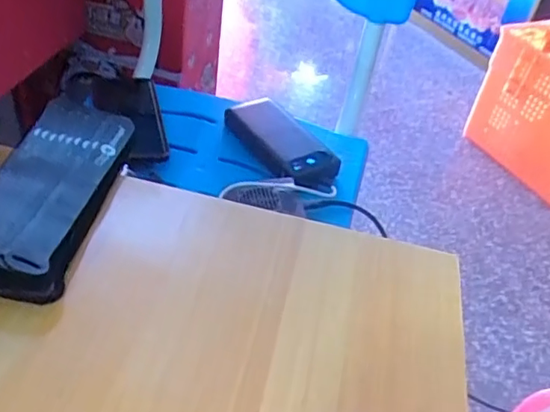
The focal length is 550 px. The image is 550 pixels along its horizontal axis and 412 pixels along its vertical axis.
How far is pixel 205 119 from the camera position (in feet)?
2.739

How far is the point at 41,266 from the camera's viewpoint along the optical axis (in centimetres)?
37.3

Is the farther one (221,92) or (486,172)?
(221,92)

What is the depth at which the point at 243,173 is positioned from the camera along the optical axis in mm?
688

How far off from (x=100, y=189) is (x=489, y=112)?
1915 mm

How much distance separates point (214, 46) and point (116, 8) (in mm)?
273

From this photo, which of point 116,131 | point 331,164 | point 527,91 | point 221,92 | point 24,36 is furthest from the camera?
point 221,92

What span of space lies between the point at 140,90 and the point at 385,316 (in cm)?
84.6

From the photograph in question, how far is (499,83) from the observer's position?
2169 millimetres

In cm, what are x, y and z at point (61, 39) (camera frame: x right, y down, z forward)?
(-45.8, -35.7, 117.0)

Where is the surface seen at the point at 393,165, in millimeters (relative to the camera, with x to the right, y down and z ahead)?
(355, -122, 1675)

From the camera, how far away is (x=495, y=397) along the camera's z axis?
3.237ft

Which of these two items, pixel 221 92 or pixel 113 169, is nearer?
pixel 113 169

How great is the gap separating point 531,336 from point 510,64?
1.477 meters

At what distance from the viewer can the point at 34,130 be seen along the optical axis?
516 mm

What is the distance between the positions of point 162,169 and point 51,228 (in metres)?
0.281

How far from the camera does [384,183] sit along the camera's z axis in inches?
60.70

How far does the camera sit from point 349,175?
2.396ft

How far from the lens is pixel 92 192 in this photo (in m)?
0.450

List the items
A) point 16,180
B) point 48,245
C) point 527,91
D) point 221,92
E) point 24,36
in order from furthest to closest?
point 221,92 > point 527,91 > point 24,36 > point 16,180 > point 48,245

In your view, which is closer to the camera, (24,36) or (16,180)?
(16,180)

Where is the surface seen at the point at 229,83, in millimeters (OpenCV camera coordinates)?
(-228, -609, 2733)

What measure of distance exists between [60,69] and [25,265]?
1250 millimetres
